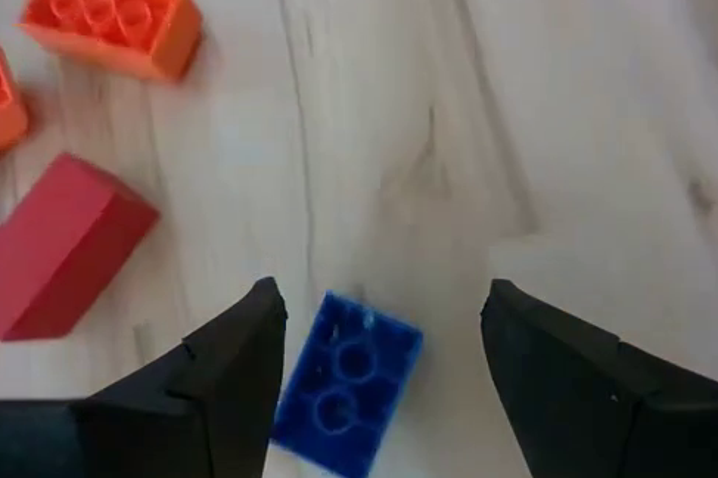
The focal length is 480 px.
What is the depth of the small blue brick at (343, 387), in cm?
14.2
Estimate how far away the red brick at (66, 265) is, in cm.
16.1
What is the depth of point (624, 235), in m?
0.160
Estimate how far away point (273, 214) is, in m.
0.179
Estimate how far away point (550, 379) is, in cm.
7.6
